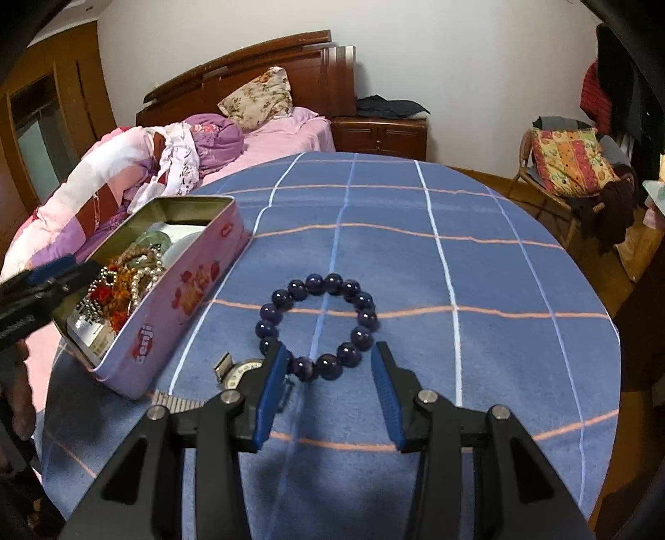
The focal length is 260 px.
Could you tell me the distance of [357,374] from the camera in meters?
0.143

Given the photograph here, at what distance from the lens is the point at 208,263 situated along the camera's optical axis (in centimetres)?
19.8

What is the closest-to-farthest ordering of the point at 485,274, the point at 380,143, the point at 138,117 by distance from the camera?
the point at 485,274 < the point at 380,143 < the point at 138,117

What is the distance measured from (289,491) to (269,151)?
3.535ft

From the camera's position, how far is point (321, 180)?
1.001 ft

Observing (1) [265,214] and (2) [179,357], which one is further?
(1) [265,214]

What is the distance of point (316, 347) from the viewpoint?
0.158 metres

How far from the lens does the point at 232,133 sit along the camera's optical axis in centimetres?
88.1

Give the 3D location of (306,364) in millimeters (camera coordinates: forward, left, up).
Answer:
(143, 10, -47)

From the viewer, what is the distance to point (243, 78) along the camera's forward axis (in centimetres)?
119.5

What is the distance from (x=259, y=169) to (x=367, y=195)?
184mm

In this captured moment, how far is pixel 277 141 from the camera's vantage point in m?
1.030

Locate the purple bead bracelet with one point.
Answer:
(360,337)

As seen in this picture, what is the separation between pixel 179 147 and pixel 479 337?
104.2 centimetres

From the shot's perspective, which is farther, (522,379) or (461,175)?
(461,175)

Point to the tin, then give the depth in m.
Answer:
(179, 299), 0.170 m

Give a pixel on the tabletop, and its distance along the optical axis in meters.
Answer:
(416, 270), 0.187 meters

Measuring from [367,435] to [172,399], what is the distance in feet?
0.412

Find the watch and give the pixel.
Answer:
(241, 369)

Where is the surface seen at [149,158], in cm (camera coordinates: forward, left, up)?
(69.1, 64.2, 46.2)

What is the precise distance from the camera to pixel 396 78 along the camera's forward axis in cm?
118.5
